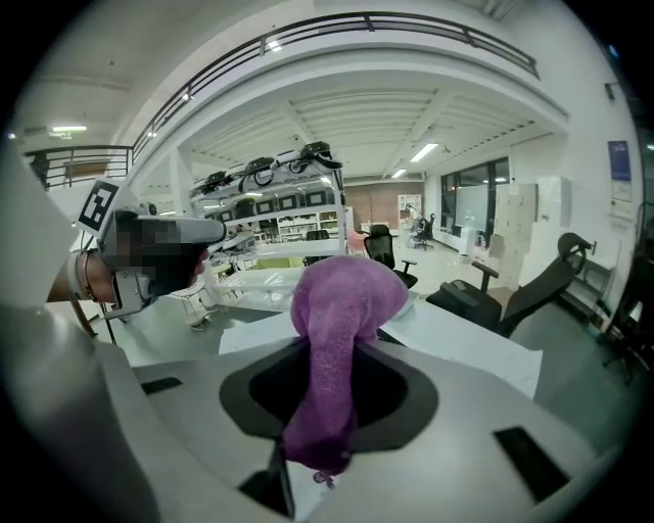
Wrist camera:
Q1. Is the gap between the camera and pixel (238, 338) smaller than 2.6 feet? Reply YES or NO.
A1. YES.

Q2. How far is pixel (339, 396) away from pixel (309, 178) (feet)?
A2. About 6.8 feet.

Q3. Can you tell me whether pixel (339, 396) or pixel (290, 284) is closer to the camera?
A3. Pixel (339, 396).

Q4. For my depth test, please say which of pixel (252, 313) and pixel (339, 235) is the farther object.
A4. Pixel (252, 313).

